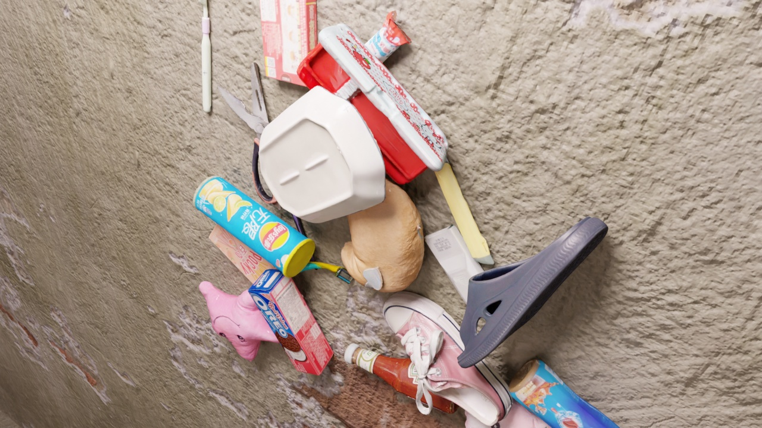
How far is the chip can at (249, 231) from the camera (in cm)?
89.3
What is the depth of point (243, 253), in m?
0.966
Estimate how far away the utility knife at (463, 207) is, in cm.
70.9
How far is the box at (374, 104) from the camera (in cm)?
64.2
